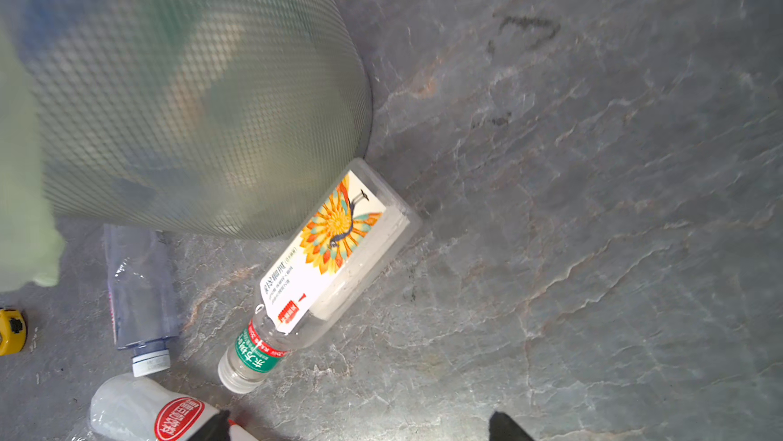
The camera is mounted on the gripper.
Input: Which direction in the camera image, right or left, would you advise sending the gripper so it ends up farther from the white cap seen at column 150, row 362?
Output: right
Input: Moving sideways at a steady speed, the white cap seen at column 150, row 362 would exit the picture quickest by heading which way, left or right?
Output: left
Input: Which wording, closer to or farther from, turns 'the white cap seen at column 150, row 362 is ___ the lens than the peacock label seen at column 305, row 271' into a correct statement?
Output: farther from
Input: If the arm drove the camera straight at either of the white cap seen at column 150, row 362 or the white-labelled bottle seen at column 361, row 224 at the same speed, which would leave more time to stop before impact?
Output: the white cap
